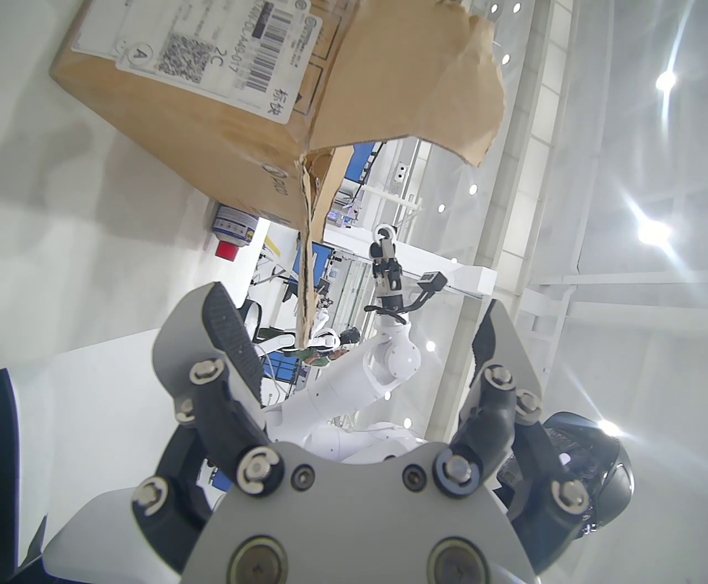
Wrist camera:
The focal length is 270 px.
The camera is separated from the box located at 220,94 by 0.5 ft.
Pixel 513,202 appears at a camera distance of 17.1 ft.
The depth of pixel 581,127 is 14.8 ft.
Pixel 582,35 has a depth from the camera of 14.5 ft.
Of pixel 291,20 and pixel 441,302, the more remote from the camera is pixel 441,302.
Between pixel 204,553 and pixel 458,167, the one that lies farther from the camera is pixel 458,167.
